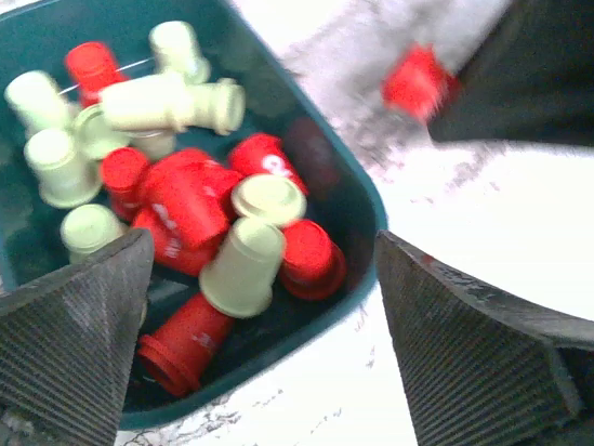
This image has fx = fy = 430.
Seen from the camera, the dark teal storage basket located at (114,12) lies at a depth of 0.27 m.
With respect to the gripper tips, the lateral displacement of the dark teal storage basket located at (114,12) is 0.09 m to the left.
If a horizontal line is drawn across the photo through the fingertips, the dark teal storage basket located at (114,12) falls above it.
